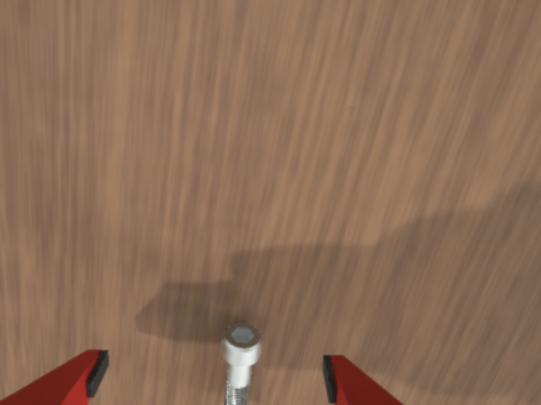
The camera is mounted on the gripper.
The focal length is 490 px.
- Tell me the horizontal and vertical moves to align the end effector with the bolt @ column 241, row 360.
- 0.7 centimeters to the right, then 0.2 centimeters down
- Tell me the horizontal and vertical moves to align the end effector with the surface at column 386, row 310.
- 5.2 centimeters to the right, then 1.0 centimeters up
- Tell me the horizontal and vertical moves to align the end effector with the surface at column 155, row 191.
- 1.6 centimeters to the left, then 5.0 centimeters up
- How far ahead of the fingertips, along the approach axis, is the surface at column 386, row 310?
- 1.1 centimeters
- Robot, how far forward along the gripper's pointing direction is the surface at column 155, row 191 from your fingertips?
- 0.6 centimeters
